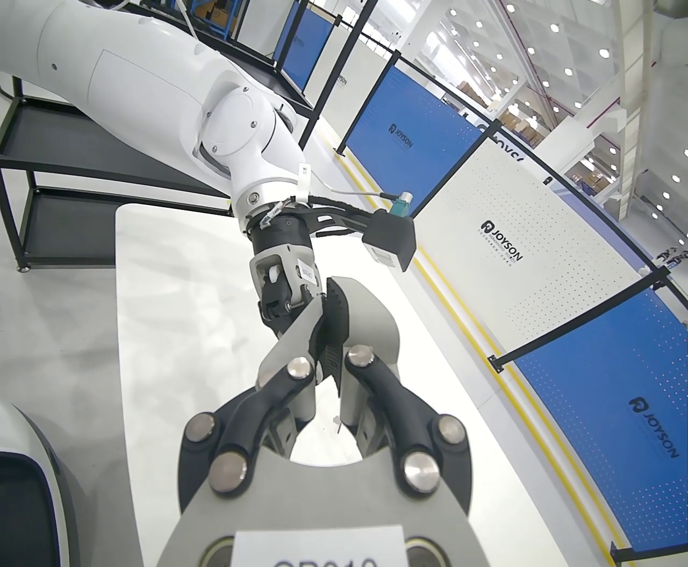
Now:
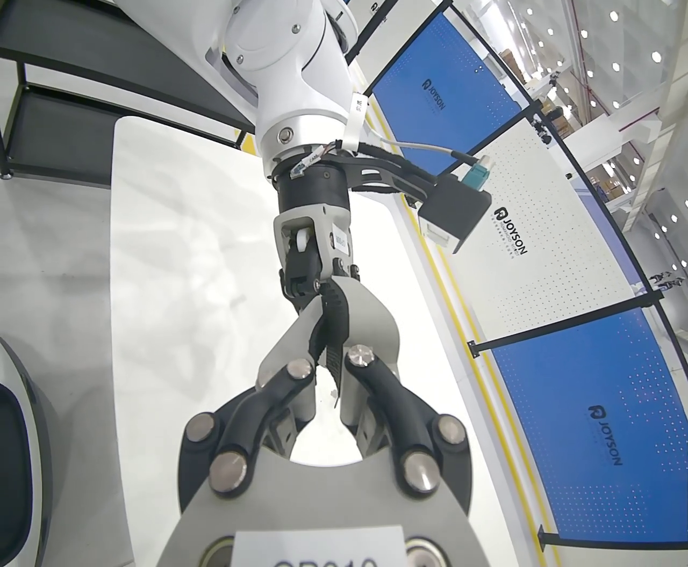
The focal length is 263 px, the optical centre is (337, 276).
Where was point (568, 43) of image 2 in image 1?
[518, 62]
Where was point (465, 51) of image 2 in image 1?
[422, 94]
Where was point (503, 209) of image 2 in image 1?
[489, 222]
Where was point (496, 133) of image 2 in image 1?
[466, 156]
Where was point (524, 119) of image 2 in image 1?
[488, 139]
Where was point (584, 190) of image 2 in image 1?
[563, 190]
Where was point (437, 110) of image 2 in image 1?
[407, 147]
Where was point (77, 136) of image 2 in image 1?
[86, 227]
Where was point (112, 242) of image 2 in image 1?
[123, 309]
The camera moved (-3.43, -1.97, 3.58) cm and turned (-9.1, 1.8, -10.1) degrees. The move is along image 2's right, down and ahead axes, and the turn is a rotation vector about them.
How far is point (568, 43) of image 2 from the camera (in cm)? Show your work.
Same point in image 1: (518, 62)
Lens distortion: too large to triangulate
Depth ≈ 437.5 cm
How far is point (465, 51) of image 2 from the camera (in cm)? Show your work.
Same point in image 1: (422, 94)
Lens distortion: too large to triangulate
Depth ≈ 161.9 cm
